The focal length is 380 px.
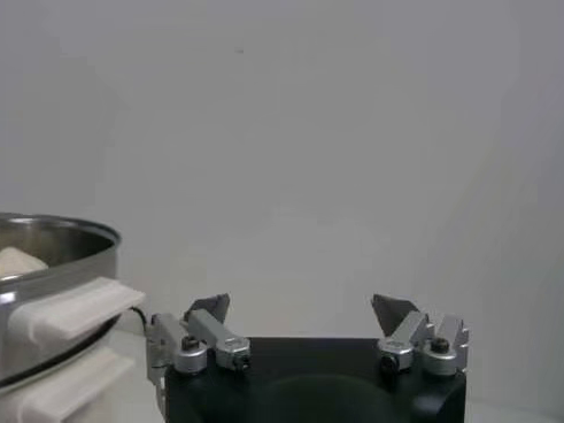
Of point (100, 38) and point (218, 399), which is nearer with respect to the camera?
point (218, 399)

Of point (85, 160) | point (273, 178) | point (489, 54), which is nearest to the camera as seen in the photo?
point (489, 54)

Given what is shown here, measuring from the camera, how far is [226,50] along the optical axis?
0.553 meters

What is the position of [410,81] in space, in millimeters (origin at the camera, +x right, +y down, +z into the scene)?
(163, -165, 475)

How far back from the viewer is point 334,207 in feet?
1.718

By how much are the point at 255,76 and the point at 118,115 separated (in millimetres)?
240

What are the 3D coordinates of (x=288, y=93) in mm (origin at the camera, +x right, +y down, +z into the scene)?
(10, -165, 527)

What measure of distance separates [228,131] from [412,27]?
286 mm

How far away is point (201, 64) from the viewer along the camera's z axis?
566mm

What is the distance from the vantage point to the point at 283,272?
21.99 inches

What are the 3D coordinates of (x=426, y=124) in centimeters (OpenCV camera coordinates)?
(18.4, -11.0, 47.6)

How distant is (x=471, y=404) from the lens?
0.501 meters

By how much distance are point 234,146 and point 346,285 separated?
0.854ft

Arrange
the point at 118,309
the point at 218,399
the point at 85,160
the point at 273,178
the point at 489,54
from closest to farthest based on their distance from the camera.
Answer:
the point at 218,399 < the point at 118,309 < the point at 489,54 < the point at 273,178 < the point at 85,160

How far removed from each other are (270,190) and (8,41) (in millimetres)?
522

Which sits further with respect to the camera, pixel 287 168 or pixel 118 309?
pixel 287 168

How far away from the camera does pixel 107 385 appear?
287 mm

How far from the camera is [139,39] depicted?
588mm

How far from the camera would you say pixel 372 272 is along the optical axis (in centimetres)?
51.9

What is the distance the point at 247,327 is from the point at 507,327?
0.362 m

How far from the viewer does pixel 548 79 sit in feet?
1.413

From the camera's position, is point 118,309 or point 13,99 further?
point 13,99

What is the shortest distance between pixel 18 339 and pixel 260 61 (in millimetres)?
443
